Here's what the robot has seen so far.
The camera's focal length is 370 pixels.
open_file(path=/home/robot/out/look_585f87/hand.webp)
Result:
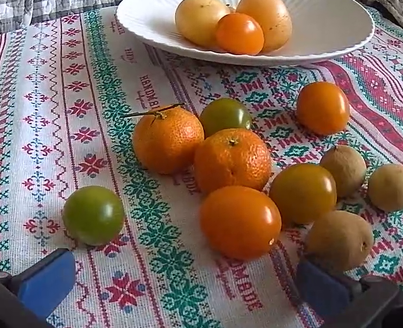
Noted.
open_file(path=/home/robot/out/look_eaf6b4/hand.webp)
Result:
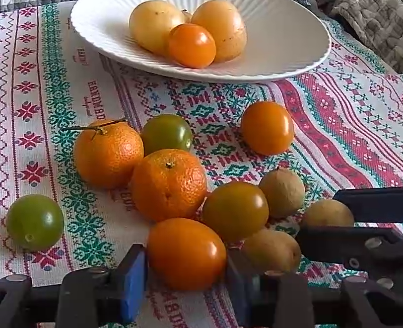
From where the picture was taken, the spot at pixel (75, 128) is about 225mm away.
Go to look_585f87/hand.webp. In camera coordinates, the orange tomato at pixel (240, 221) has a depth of 147mm.
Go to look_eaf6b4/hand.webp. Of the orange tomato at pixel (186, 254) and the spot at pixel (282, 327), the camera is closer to the spot at pixel (282, 327).
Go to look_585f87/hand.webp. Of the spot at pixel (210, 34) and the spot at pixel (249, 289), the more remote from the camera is the spot at pixel (210, 34).
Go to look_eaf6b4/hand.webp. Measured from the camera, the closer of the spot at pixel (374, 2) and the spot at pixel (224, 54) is the spot at pixel (224, 54).
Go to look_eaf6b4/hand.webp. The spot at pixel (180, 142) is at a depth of 205mm.
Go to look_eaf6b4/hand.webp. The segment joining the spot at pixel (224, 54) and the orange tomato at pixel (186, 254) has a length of 182mm.
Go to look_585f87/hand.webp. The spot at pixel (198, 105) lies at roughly 241mm from the camera.
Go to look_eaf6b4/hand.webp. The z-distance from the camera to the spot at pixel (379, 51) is 381mm.
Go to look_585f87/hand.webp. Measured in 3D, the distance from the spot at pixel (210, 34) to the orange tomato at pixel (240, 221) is 170mm.
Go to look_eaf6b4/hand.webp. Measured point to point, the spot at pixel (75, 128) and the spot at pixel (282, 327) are 189mm apart.
